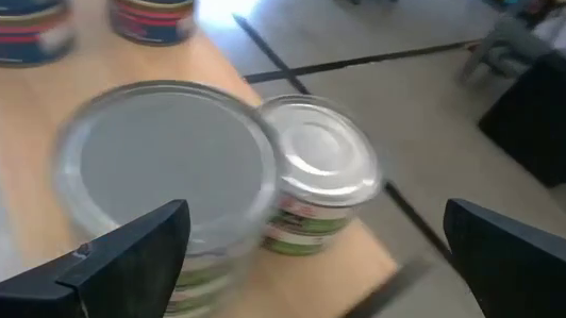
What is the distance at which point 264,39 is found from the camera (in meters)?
2.309

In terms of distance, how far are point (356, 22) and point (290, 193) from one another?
9.961ft

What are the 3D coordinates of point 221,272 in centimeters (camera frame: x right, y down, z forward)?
(-2.4, 4.5, 13.7)

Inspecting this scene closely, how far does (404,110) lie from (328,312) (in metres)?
2.216

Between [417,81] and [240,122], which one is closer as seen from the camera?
[240,122]

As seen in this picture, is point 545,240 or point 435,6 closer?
point 545,240

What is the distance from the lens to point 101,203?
0.112m

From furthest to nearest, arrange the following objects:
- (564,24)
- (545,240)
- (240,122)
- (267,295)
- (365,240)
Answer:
1. (564,24)
2. (365,240)
3. (267,295)
4. (240,122)
5. (545,240)

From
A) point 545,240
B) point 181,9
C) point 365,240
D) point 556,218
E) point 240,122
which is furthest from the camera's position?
point 556,218

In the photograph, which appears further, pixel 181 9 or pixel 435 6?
pixel 435 6

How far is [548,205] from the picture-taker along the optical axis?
202.5 centimetres

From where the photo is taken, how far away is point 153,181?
12.0cm

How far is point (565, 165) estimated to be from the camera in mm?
2031

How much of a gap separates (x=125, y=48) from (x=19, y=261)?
0.202 m

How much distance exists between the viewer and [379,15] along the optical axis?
3.155m

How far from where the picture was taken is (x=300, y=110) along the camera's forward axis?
8.47 inches

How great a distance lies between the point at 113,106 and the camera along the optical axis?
136 mm

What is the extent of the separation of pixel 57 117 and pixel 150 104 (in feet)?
0.499

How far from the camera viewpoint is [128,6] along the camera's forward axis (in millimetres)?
297

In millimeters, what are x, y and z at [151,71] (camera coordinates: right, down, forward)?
(-115, -76, 306)

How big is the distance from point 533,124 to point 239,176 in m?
2.520

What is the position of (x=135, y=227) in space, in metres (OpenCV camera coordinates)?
(-0.035, 0.016, 0.084)
